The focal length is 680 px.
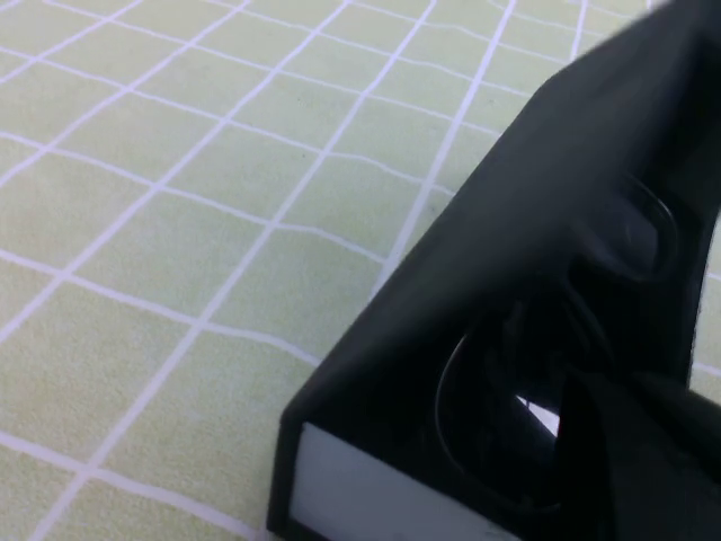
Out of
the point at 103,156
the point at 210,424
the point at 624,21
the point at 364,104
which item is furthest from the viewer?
the point at 624,21

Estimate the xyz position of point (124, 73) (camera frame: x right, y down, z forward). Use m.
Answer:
(-0.085, -0.076, 0.252)

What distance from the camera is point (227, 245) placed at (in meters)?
0.196

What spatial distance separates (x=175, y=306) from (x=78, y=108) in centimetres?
9.8

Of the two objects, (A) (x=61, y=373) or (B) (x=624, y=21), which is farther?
(B) (x=624, y=21)

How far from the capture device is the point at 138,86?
0.247 metres

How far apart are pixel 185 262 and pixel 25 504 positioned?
0.249 ft

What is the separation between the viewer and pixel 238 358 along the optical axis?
165mm

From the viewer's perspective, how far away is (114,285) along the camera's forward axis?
17.8 cm

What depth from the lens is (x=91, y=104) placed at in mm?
235

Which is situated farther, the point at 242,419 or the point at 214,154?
the point at 214,154

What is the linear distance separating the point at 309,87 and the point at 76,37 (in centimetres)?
9.1

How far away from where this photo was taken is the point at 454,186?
23.5cm

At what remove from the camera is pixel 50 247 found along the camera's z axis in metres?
0.184

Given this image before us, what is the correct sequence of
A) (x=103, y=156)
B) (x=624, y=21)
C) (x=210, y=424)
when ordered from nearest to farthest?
1. (x=210, y=424)
2. (x=103, y=156)
3. (x=624, y=21)

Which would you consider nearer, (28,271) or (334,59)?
(28,271)

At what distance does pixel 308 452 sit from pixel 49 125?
0.152 metres

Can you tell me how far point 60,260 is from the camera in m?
0.181

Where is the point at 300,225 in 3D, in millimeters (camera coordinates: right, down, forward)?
(-17, -16, 207)

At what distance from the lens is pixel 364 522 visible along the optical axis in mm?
133

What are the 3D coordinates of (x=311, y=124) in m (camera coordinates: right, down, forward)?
(-0.016, -0.057, 0.249)

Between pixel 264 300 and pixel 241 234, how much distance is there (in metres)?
0.028
